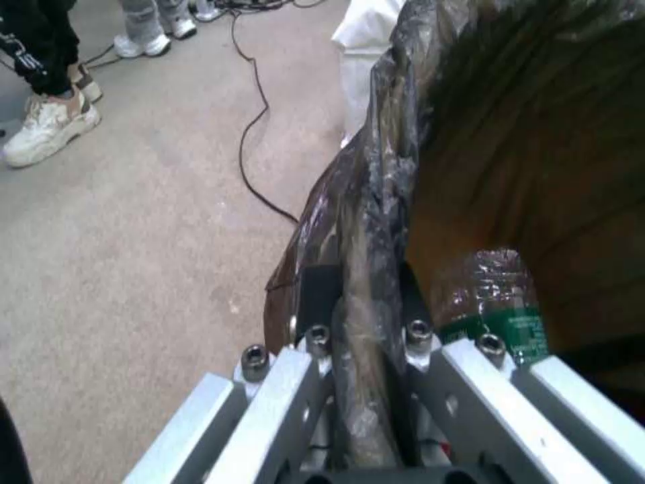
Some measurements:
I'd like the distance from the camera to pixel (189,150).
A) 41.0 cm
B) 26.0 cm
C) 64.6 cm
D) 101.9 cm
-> D
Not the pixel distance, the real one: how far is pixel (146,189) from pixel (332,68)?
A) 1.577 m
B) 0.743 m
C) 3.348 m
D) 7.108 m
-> B
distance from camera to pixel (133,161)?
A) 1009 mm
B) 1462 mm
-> A
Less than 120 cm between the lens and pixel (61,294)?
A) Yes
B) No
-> A
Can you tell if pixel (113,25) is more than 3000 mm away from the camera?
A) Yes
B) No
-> B
